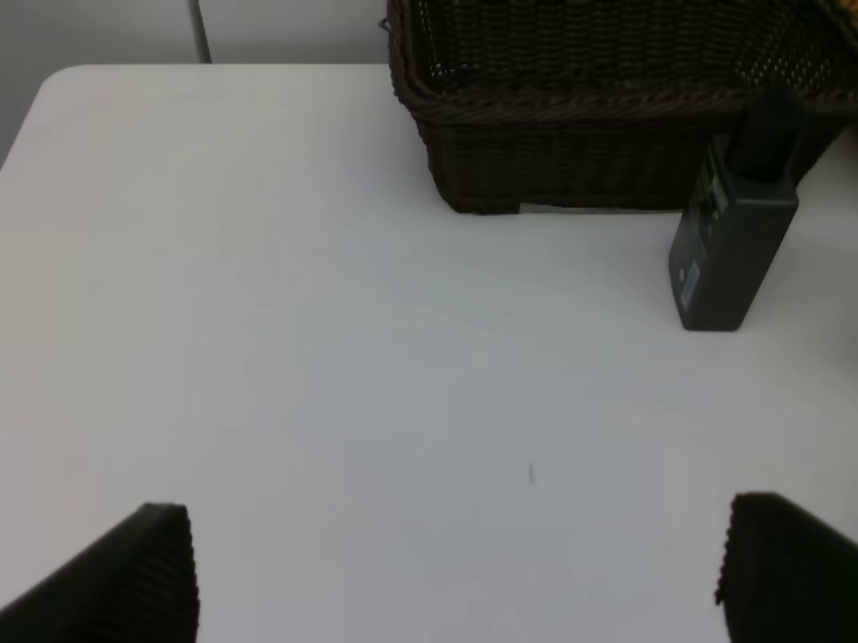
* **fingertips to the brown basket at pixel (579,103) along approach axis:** 36.6 centimetres.
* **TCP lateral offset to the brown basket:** Right: 7.9 centimetres.
